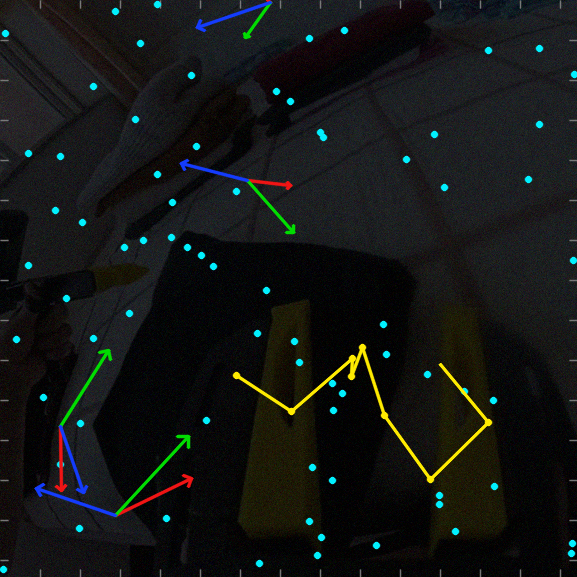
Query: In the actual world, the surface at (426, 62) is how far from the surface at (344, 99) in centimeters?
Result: approx. 14.9 cm
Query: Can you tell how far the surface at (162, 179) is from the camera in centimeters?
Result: approx. 67.2 cm
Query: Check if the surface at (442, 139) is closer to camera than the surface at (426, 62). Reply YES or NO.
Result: YES
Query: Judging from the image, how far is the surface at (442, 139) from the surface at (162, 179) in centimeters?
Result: approx. 56.4 cm
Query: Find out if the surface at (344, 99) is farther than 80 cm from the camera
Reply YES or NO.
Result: NO
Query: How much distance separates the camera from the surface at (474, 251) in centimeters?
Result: approx. 18.9 cm
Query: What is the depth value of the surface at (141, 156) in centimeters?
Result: approx. 63.1 cm
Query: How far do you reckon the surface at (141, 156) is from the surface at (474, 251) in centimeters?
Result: approx. 65.0 cm
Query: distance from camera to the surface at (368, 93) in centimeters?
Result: approx. 48.5 cm
